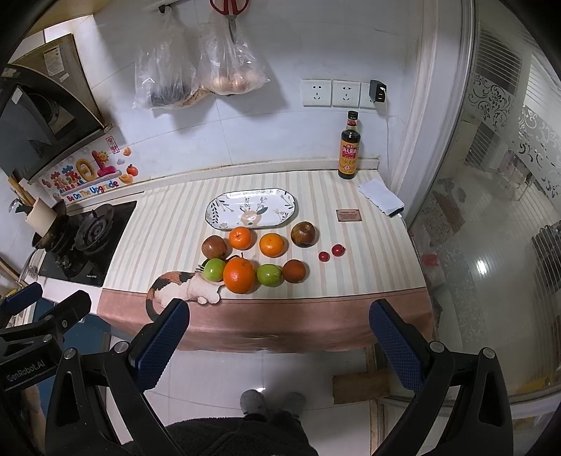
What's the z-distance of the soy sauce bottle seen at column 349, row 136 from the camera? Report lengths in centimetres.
I'd say 59.4 cm.
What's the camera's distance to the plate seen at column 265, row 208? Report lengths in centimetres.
It's roughly 65.6 cm from the lens.
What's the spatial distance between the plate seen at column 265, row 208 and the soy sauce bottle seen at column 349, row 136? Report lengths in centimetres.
Around 34.6 cm.
